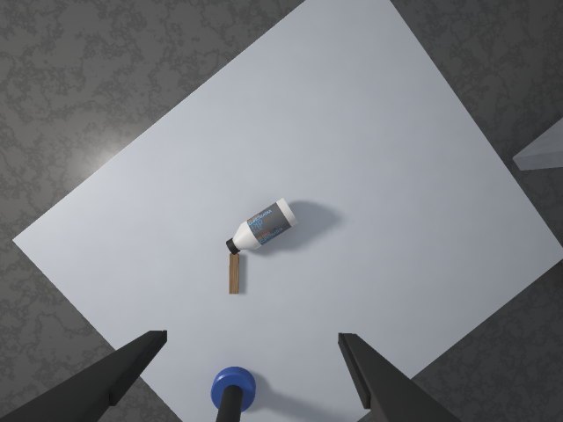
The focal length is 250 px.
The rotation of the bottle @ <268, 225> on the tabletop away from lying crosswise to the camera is 32 deg.
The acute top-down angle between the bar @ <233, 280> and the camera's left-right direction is 88 deg.
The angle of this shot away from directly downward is 5 deg.
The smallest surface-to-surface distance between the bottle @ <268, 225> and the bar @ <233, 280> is 11 mm.
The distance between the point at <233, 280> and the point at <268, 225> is 144 mm.
